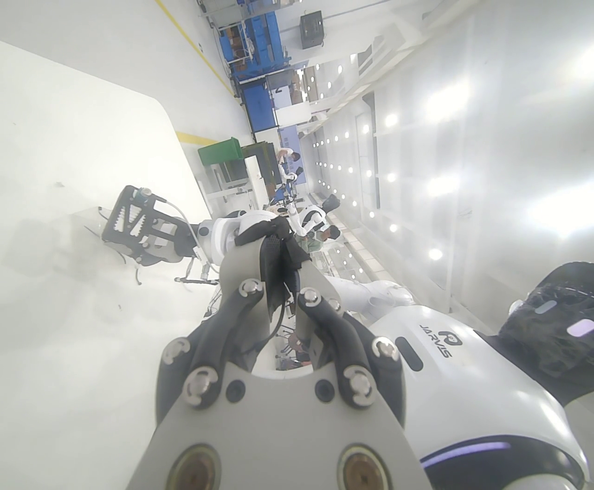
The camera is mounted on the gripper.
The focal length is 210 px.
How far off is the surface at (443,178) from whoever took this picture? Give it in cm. 429.4
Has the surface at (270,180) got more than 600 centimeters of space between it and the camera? no
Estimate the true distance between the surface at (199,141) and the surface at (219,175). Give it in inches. 18.0
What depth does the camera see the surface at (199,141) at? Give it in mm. 2592
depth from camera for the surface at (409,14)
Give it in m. 3.994
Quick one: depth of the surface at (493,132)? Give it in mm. 3402
